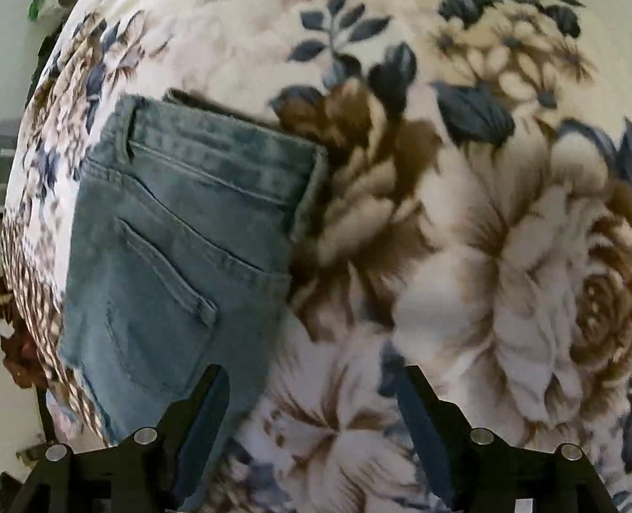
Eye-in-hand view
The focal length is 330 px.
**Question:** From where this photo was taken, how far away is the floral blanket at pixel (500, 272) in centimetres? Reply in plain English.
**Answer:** From where the picture was taken, the floral blanket at pixel (500, 272) is about 16.9 cm away.

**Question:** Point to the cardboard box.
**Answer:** I can't spot any cardboard box.

